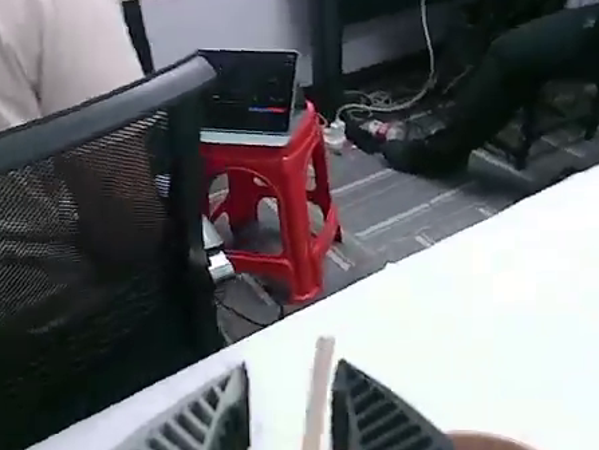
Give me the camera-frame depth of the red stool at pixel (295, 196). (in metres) 1.423
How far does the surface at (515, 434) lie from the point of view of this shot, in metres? 0.389
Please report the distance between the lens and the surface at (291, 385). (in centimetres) 43.8
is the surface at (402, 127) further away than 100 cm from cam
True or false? true
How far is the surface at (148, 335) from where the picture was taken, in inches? 27.5
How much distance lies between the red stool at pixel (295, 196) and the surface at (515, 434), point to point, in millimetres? 1064
